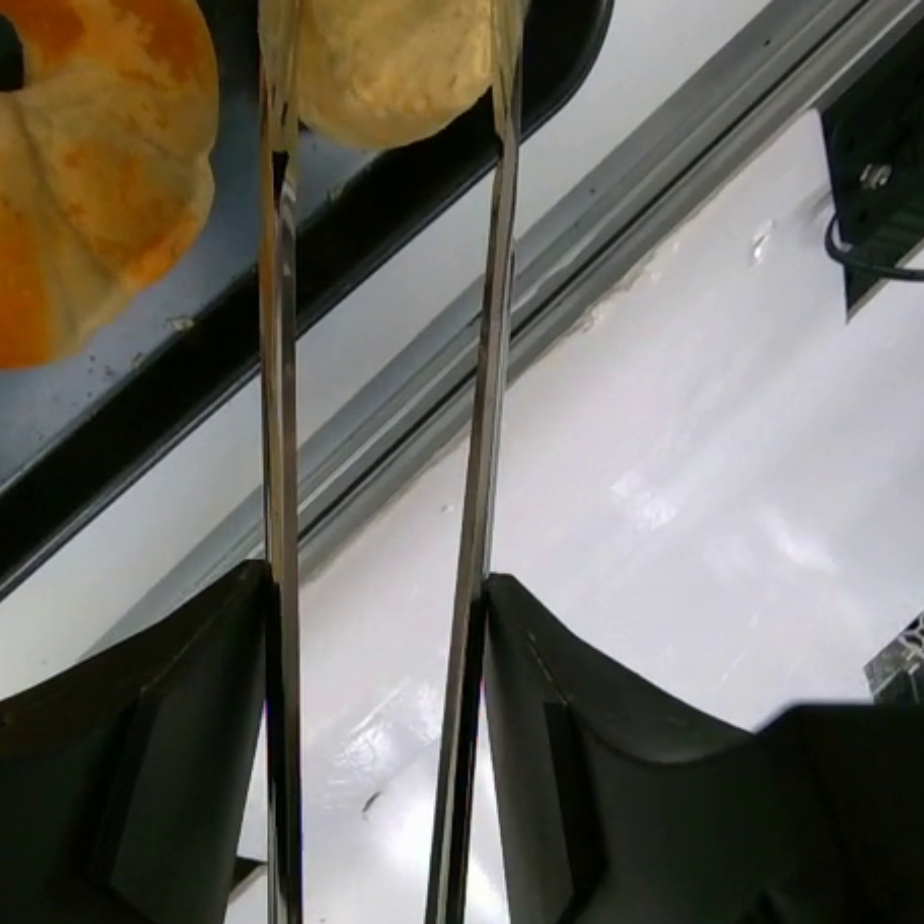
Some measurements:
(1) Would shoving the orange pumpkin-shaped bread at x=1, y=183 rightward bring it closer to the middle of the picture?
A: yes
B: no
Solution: A
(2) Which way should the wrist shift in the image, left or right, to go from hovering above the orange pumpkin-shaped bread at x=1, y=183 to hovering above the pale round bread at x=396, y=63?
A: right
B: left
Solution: A
